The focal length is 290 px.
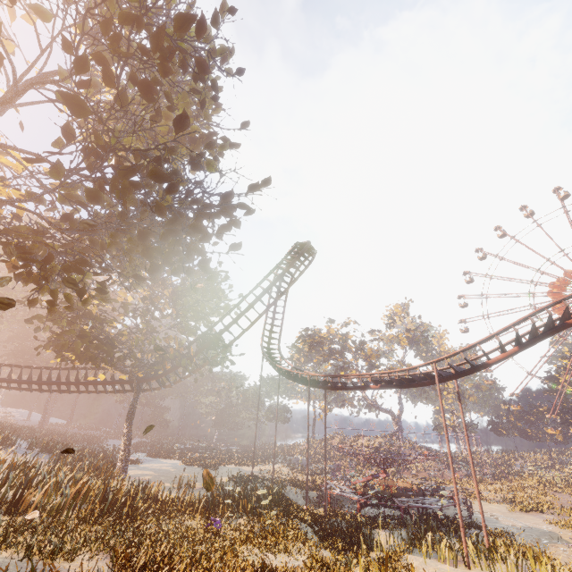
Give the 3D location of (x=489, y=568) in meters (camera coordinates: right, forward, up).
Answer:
(9.30, 13.09, -12.94)

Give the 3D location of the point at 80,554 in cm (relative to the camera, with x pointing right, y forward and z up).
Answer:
(-486, 677, -636)

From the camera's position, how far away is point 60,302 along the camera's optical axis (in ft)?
68.9

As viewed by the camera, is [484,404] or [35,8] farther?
[484,404]

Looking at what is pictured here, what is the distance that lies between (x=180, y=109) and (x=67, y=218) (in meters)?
5.45

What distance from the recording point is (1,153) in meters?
10.1

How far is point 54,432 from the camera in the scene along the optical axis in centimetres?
4781

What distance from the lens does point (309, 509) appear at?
71.9ft

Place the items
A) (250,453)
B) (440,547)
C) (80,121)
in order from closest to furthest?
(80,121)
(440,547)
(250,453)

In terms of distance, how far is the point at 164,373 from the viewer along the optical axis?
903 inches

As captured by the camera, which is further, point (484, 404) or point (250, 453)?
point (484, 404)

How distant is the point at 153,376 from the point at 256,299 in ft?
34.0

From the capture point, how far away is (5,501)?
9.21 meters

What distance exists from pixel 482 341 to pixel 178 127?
1759 cm

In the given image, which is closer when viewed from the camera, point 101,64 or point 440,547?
point 101,64

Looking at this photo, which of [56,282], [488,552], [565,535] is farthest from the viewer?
[565,535]

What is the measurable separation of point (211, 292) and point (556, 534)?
32.0m

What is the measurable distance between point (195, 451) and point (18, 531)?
4522 centimetres

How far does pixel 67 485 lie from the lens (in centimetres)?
1002

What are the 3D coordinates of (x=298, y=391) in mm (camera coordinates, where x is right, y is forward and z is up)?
(3301, 78250, -28977)

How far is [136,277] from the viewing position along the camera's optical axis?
8.63 metres

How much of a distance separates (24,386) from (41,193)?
9913 centimetres

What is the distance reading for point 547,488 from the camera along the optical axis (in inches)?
1442
